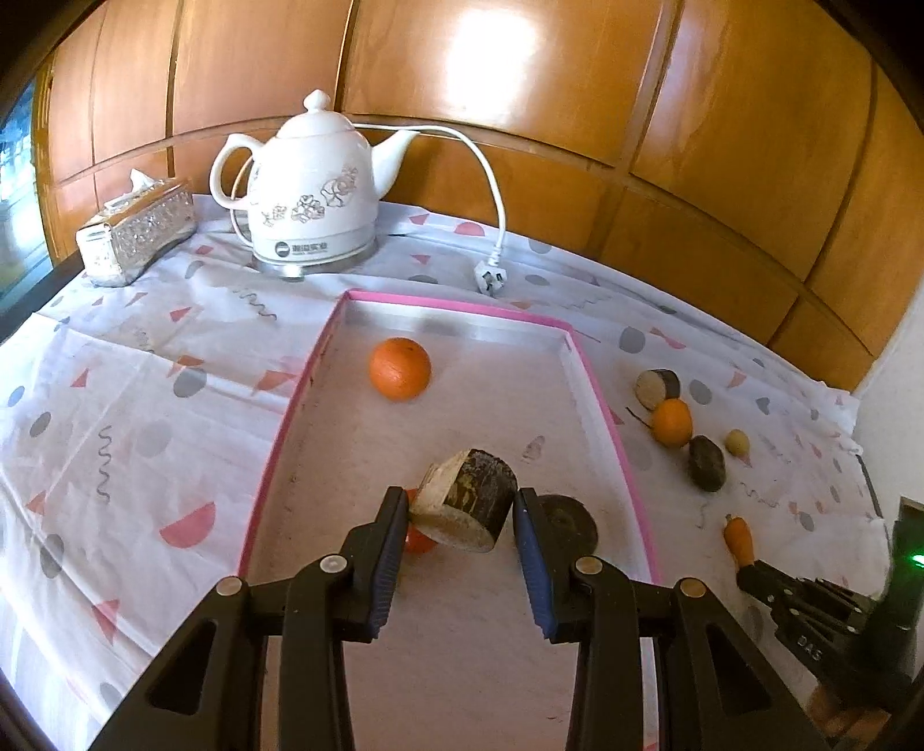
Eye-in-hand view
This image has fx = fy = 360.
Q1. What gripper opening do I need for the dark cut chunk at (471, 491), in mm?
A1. 30

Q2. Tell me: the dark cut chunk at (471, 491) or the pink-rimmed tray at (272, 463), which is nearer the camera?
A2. dark cut chunk

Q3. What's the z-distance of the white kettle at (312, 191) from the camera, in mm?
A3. 267

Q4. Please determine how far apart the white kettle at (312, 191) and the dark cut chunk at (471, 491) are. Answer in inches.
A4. 12

